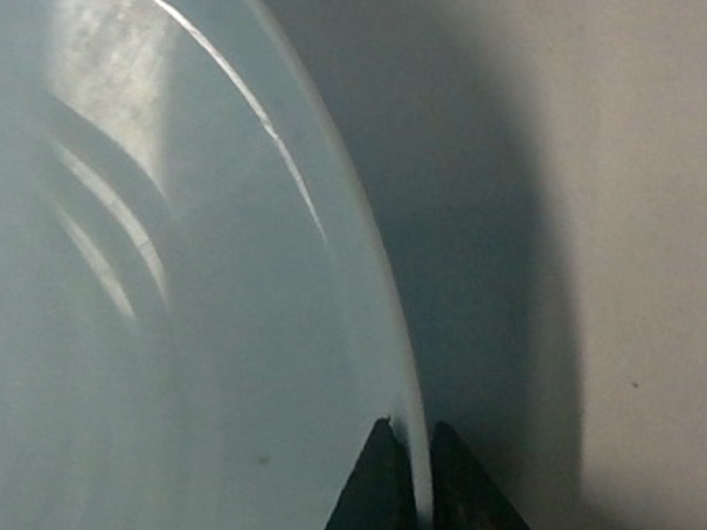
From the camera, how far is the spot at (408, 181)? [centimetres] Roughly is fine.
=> 10 centimeters
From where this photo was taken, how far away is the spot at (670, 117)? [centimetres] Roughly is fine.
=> 9 centimeters
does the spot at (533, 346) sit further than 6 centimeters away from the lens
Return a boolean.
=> true
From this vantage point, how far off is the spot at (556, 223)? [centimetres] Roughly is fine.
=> 9 centimeters
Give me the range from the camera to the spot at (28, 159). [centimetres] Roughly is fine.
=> 12 centimeters
